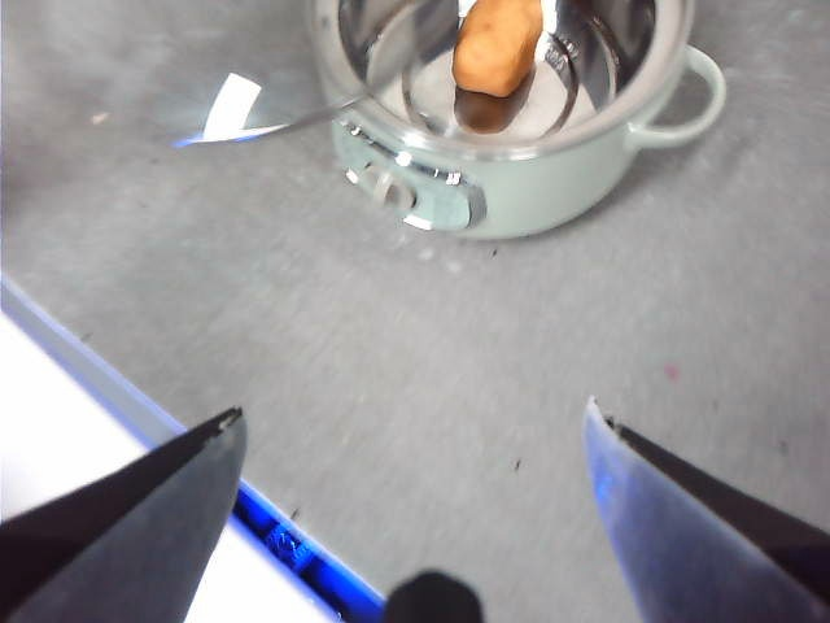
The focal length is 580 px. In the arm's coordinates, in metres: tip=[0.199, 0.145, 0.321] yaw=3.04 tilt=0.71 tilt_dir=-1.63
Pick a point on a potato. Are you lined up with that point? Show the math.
Potato: at (496, 44)
Going straight down, the gripper lands at: (438, 498)
Offset right in the picture ≈ 0.038 m
Offset up in the picture ≈ 0.293 m
Picture right, in the arm's axes = (cos(yaw), sin(yaw)) = (cos(3.04), sin(3.04)) = (-0.995, 0.101)
Picture up, in the arm's axes = (-sin(yaw), cos(yaw)) = (-0.101, -0.995)
Move = offset right × picture right + offset up × picture up = 0.038 × (-0.995, 0.101) + 0.293 × (-0.101, -0.995) = (-0.067, -0.288) m
New position = tip + move = (0.199, 0.145) + (-0.067, -0.288) = (0.132, -0.143) m
Length of the move = √((-0.067)² + (-0.288)²) = 0.296 m
Lined up (within 0.02 m)? 0.296 ≥ 0.02, so no
